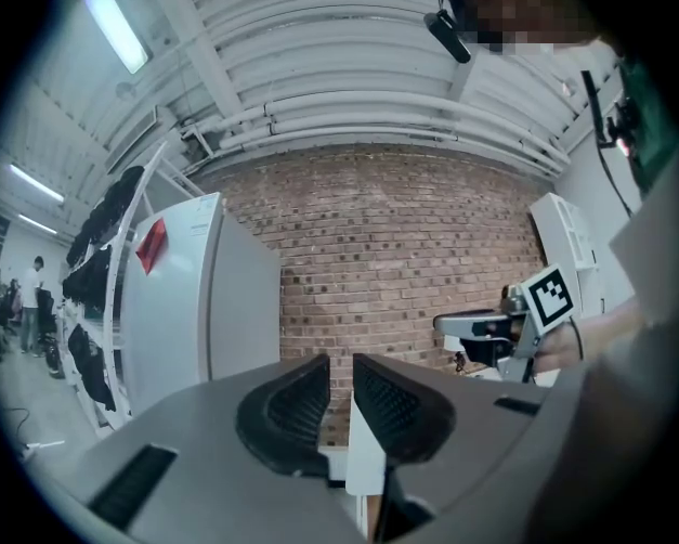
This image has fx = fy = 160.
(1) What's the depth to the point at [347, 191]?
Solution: ~42.5 inches
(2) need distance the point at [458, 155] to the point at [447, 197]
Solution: ~24.8 inches
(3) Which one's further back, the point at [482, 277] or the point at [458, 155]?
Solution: the point at [458, 155]
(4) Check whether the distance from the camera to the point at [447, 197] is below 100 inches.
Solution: yes
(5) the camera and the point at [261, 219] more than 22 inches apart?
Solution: yes
